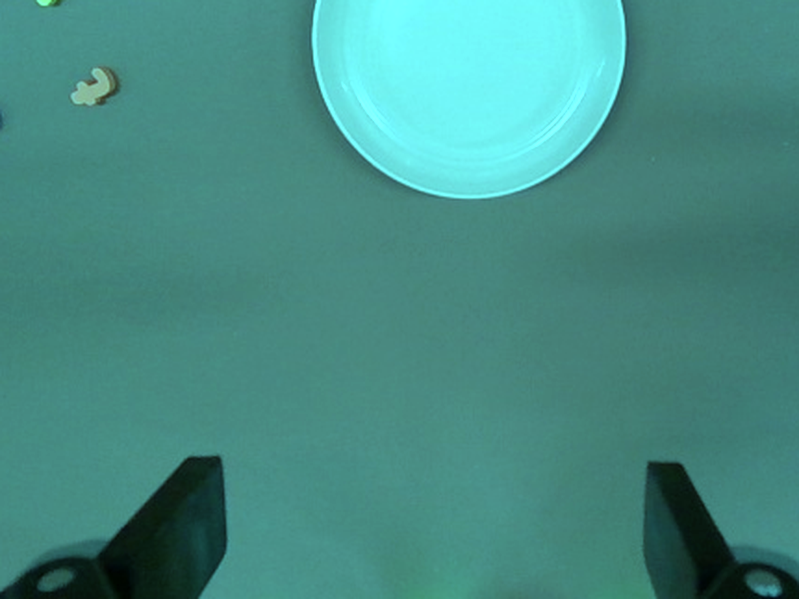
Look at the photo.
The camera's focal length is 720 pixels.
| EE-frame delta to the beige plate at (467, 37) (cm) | 0.0 right, 14.0 up, 32.3 forward |
